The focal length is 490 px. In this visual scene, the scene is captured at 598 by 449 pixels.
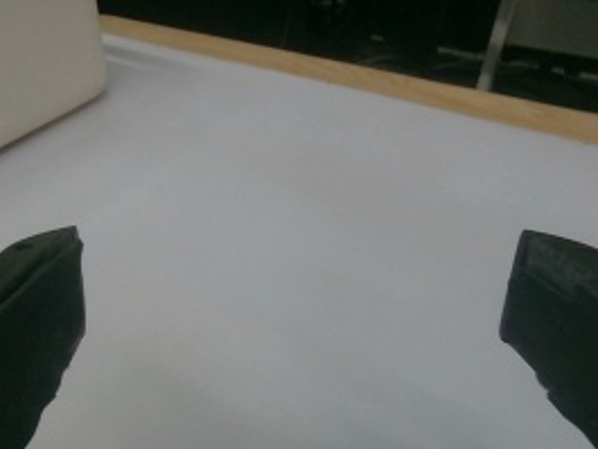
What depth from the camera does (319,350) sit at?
22.5cm

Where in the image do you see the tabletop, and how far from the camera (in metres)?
(296, 217), 0.297 metres

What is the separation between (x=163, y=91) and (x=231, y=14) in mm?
1308

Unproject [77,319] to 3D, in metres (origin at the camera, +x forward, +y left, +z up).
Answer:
(0.083, 0.039, -0.017)

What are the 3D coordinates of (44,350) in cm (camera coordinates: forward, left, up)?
(7.1, 3.9, -1.9)

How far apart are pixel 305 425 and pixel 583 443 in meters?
0.11

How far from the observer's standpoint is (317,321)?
0.24 m

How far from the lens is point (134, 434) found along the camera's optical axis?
0.19 metres

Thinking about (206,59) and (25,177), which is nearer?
(25,177)

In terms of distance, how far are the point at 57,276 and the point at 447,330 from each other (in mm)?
200

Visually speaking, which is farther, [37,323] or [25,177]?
[25,177]

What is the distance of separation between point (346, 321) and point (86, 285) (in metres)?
0.13

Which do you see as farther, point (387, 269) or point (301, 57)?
point (301, 57)

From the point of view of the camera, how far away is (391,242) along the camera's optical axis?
285 mm

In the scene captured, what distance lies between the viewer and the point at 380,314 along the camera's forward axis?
24.3cm

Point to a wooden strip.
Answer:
(443,98)

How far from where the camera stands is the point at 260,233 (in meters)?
0.28

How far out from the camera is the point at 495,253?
282 mm

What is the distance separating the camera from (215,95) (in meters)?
0.42
